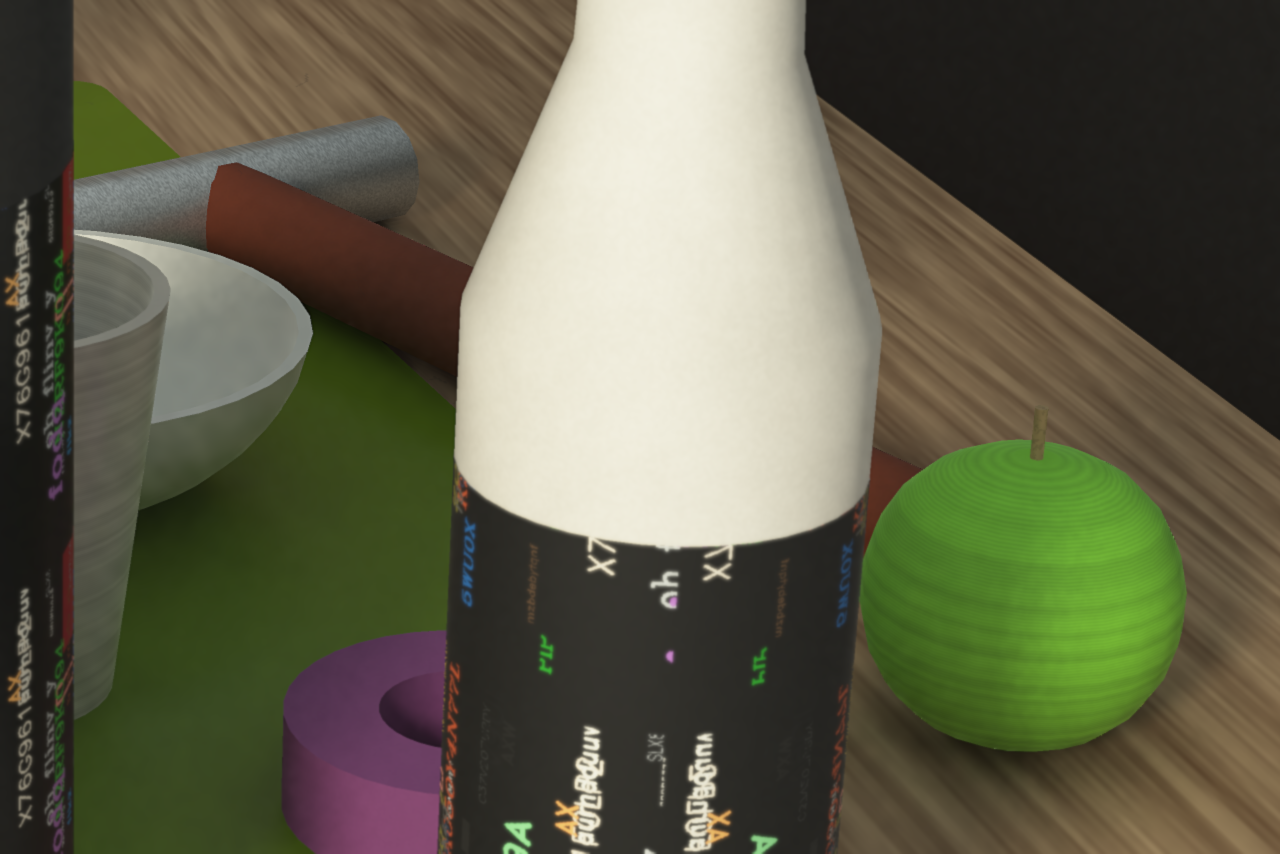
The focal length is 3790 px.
Is the spot at (1072, 481) in front of the spot at (56, 437), as seen from the camera? True or false?
=> false
how far away is the spot at (462, 654) from the camera in this shot
=> 54.5 centimetres
Camera-to-spot at (1220, 426) range?
=> 88.3 centimetres
Work out how far the spot at (1072, 481) is from the spot at (56, 437).
=> 23.1 centimetres
Tell me the distance from the viewpoint to the spot at (881, 422).
=> 87.3 centimetres
Say whether the spot at (969, 639) is located less than 55 centimetres from the camera that shot this. True or false?
=> false
The spot at (162, 443) is how far from the camera?
=> 76.0 centimetres
